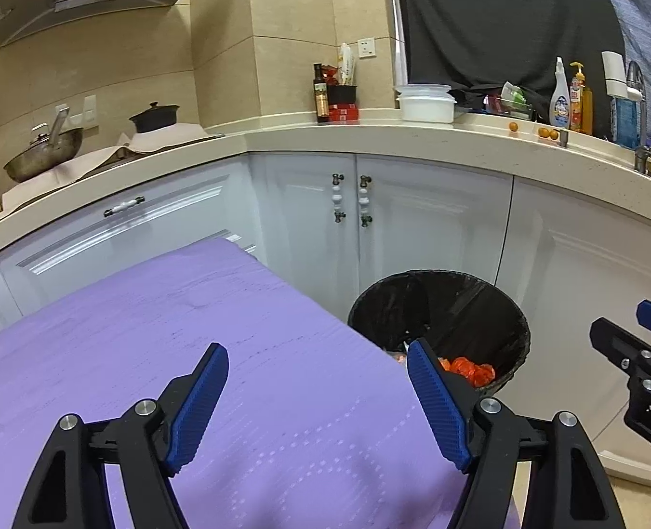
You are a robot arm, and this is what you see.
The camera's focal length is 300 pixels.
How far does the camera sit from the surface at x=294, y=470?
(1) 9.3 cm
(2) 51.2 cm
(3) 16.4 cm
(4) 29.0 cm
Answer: 3
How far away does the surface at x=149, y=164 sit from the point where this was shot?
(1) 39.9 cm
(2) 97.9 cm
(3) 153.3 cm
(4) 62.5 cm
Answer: 4
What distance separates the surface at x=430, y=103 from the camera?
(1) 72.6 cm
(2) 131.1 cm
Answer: 1
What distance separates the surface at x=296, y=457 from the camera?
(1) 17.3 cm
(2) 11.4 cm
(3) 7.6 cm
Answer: 1
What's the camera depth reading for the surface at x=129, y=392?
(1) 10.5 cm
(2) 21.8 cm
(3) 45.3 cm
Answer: 2
